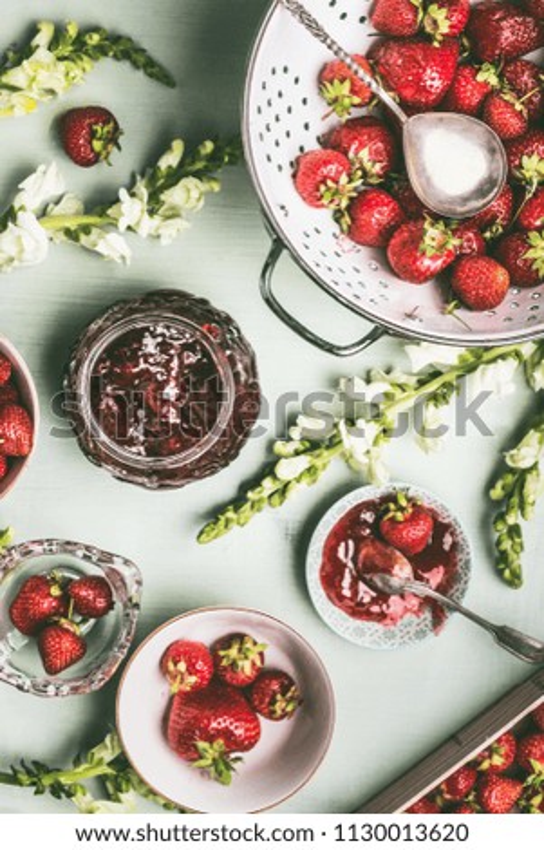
The white ceramic bowl seen at (275, 742) appears at a camera distance of 105 centimeters.
The camera sees the colander handle seen at (295, 321) at a depth of 99 centimeters.
The jam jar rim seen at (112, 337) is at a depth of 99 centimeters.
The fresh strawberry seen at (212, 729) has a depth from the camera of 102 centimeters.
The depth of the spot at pixel (380, 236) is 99 centimeters.
As the crow flies, the jam jar rim seen at (112, 337) to the colander handle seen at (295, 321) is 11 centimeters.
